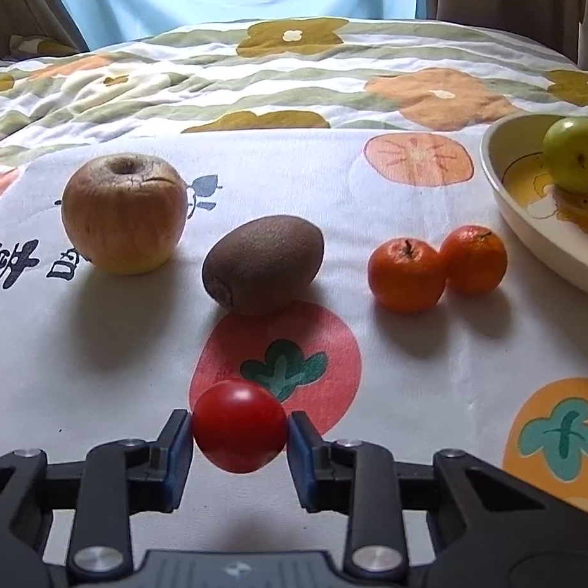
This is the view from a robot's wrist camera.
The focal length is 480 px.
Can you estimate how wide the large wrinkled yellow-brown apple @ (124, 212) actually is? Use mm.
69 millimetres
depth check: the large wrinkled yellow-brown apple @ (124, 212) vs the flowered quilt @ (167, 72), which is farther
The flowered quilt
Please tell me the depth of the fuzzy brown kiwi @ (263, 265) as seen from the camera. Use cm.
22.2 centimetres
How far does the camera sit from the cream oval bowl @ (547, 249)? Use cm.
20.7 centimetres
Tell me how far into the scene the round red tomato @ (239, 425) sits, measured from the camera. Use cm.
12.8 centimetres
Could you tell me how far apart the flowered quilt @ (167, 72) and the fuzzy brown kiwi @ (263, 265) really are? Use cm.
96.2 centimetres
